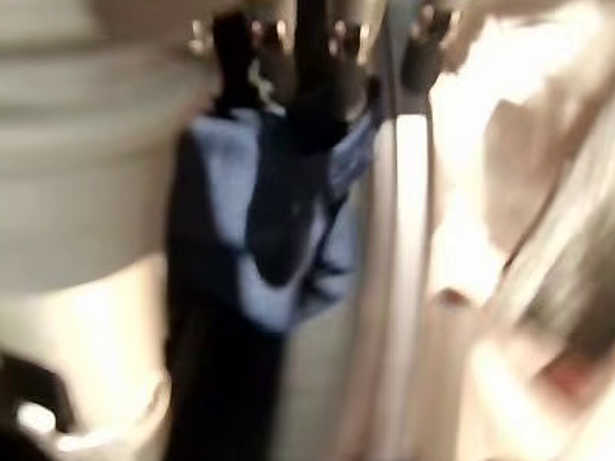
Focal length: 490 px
Question: What's the straight distance from the surface at (20, 211) over to the surface at (118, 370), in m? Number only.
Answer: 0.033

Question: Range to the surface at (50, 433), in m? Number only.
Answer: 0.083

Question: How far back from the lens is the surface at (397, 447), in m? Number only.
Answer: 0.167

Question: How far from the camera would you say the surface at (64, 76) is, in m? Number only.
Answer: 0.052

Question: i need the depth for the surface at (146, 215)
Use m. Number only.
Answer: 0.074

Question: How far away from the viewer does the surface at (444, 40) sit, in m? Number only.
Answer: 0.139

Question: How far does the surface at (118, 370) lie from the point of view of this shot, in m? Number only.
Answer: 0.080

